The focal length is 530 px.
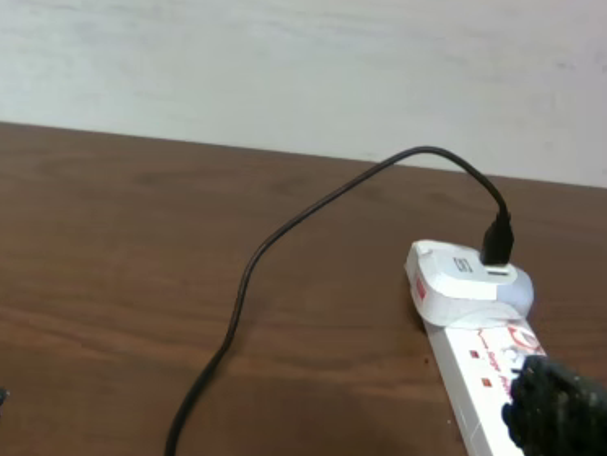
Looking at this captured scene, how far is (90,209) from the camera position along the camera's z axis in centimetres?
45.5

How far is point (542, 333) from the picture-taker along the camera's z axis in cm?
40.3

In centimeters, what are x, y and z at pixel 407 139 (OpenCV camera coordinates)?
(11.6, -10.1, 62.2)

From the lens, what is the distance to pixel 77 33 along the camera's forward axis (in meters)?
0.545

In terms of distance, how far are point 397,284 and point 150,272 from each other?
0.193 m

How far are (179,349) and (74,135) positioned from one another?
0.366 m

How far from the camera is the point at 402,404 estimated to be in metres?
0.323

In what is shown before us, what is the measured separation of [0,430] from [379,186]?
424 mm

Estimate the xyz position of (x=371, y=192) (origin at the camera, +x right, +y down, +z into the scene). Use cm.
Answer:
(6.8, -3.6, 56.2)

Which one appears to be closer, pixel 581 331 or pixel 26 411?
pixel 26 411

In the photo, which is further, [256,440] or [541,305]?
[541,305]

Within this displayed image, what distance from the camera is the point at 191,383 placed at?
308mm

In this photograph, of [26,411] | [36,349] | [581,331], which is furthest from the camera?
[581,331]

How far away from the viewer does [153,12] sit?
53.9 centimetres

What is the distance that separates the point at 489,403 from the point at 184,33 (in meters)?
0.454

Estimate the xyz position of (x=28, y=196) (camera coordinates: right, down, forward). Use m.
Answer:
(-0.254, -0.029, 0.459)

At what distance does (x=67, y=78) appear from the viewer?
0.570 meters

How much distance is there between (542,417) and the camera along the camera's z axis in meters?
0.086

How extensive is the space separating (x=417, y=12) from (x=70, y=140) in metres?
0.397

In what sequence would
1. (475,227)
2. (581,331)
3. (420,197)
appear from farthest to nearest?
(420,197) > (475,227) > (581,331)

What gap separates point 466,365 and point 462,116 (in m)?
0.361

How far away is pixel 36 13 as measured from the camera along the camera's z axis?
533 mm

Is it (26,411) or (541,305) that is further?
(541,305)
